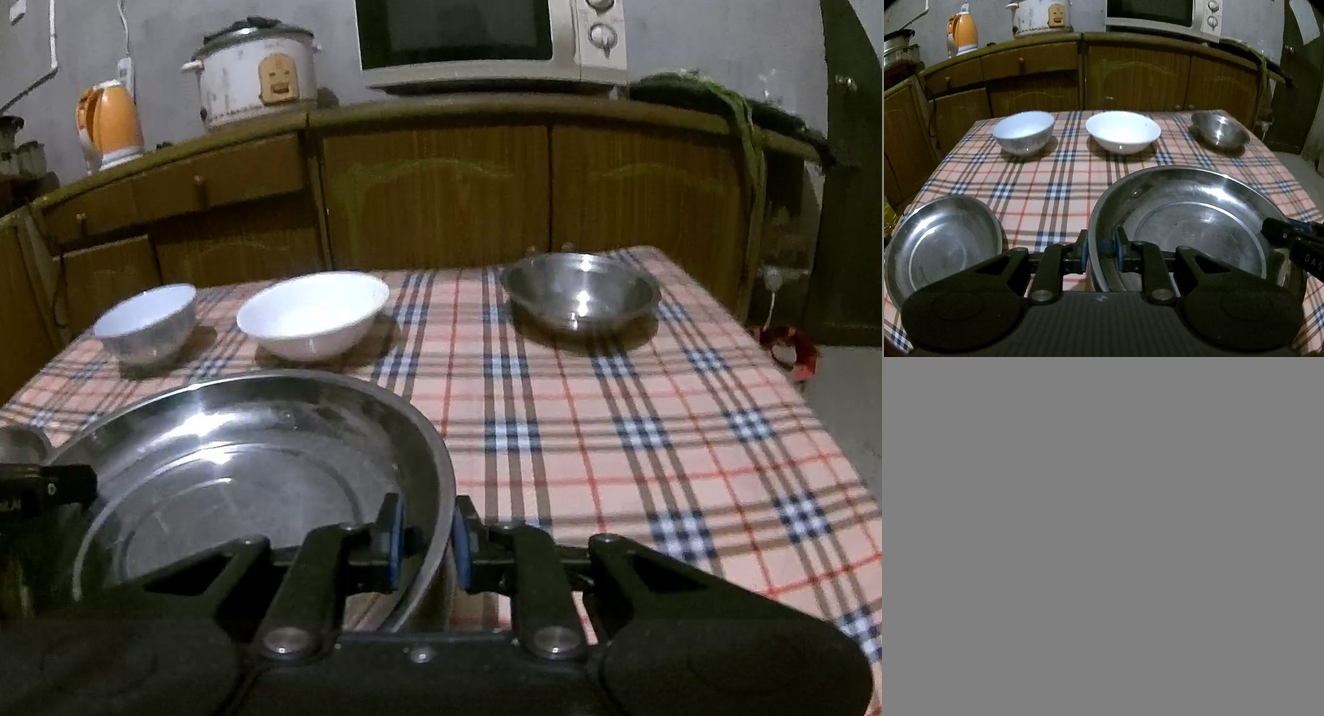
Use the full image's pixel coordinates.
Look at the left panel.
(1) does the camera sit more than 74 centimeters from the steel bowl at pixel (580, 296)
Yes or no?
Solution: no
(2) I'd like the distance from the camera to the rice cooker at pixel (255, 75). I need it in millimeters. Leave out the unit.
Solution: 766
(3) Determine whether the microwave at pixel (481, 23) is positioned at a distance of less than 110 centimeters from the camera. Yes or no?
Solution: yes
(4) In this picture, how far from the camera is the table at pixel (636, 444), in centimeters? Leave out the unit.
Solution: 31
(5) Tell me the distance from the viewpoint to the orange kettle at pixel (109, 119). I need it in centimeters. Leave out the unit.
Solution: 77
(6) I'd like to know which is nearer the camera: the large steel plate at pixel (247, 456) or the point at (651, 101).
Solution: large steel plate at pixel (247, 456)
